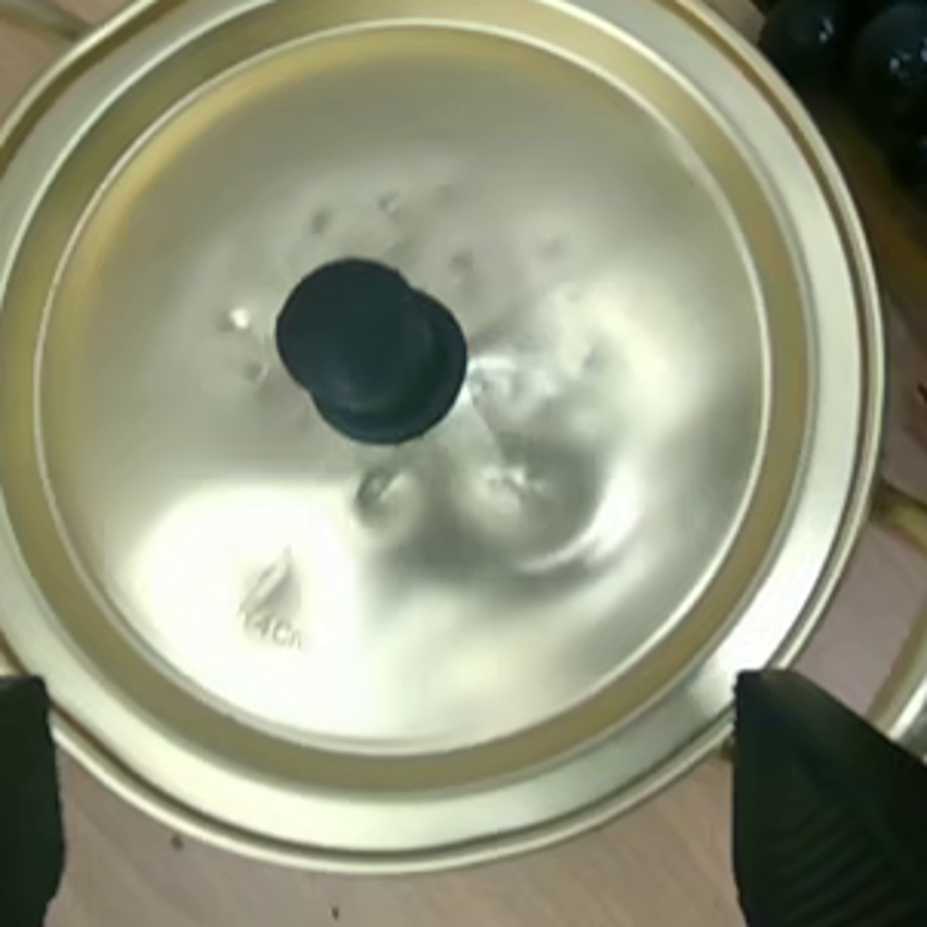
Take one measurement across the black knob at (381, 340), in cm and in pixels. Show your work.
Real size: about 2.4 cm
Edges: (316, 406), (426, 296)
Apparent size = sqrt((426 - 316)^2 + (406 - 296)^2) = 156 px
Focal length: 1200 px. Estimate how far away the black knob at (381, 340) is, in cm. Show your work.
Distance from the camera = focal length * real size / apparent size = 1200 * 2.4 / 156 = 18.5 cm
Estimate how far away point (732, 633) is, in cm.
19.6
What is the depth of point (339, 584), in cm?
20.5
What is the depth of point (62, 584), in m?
0.21
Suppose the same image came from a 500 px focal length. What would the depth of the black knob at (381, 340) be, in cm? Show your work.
Distance from the camera = focal length * real size / apparent size = 500 * 2.4 / 156 = 7.7 cm
